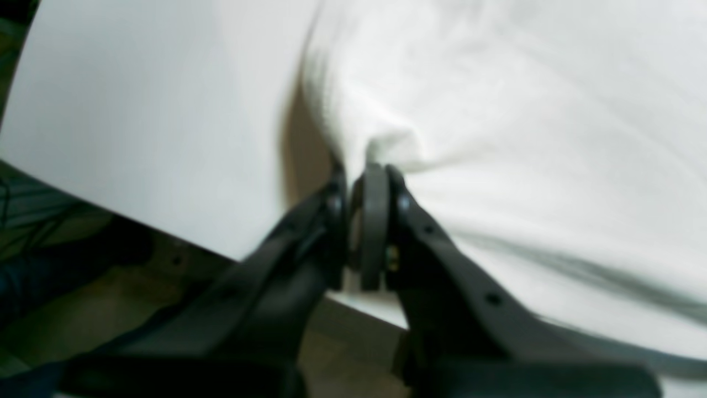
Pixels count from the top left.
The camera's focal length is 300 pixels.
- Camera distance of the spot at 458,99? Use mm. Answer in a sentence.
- The z-distance from the camera to the spot at 458,99 is 138 millimeters.
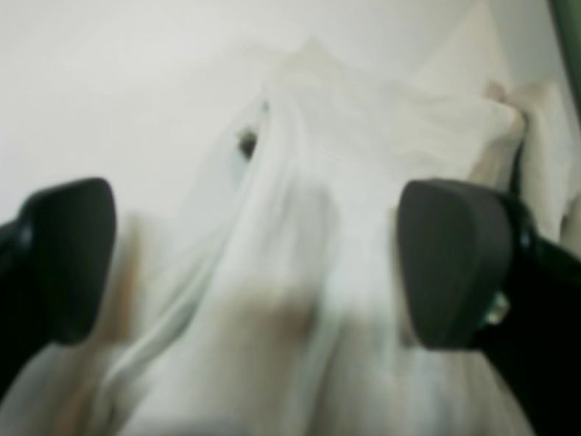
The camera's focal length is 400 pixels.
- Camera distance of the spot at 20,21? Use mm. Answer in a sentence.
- The z-distance from the camera to the spot at 20,21 is 124 millimeters.
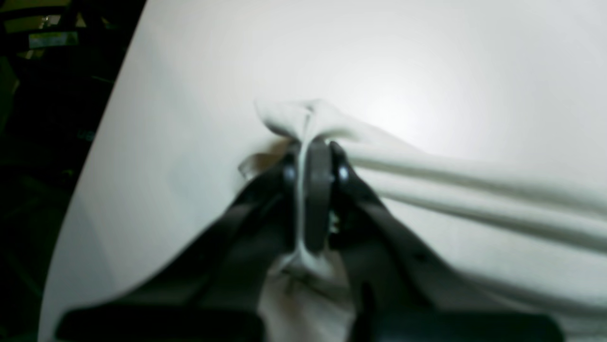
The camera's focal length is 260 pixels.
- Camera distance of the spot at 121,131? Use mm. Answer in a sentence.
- The z-distance from the camera to the spot at 121,131 is 229 millimeters.
